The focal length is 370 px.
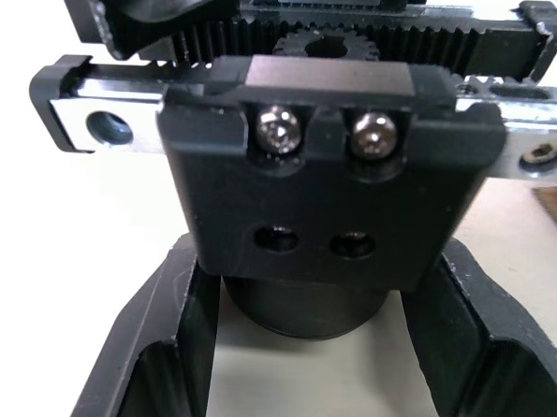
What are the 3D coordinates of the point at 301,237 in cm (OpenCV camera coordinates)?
(0.3, 0.4, 5.6)

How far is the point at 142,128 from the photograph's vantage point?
0.06 metres

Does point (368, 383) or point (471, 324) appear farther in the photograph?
point (368, 383)

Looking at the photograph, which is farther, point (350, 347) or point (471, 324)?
point (350, 347)

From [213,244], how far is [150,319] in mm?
17

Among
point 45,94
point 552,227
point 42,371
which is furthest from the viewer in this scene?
point 552,227

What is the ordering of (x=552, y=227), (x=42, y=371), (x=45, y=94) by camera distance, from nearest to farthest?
(x=45, y=94) < (x=42, y=371) < (x=552, y=227)

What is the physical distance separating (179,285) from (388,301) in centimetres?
5.7

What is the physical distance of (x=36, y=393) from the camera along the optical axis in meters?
0.08

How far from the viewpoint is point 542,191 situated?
4.98 inches

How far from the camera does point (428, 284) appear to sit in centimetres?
7.3

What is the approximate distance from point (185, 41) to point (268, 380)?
0.254ft

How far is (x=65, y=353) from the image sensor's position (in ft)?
0.29

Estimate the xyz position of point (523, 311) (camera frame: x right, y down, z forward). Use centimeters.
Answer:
(4.1, 1.7, 6.1)

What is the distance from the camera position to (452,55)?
0.253 feet

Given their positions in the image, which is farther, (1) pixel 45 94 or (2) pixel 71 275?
(2) pixel 71 275

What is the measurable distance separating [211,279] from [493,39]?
0.250ft

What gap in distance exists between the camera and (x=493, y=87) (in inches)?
2.43

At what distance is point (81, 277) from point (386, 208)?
0.286ft

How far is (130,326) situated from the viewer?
0.199 ft

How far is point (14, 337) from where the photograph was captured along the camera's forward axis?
0.09 meters

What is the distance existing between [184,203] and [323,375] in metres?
0.06

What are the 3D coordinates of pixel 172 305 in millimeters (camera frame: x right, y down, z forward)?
(-18, 17, 64)
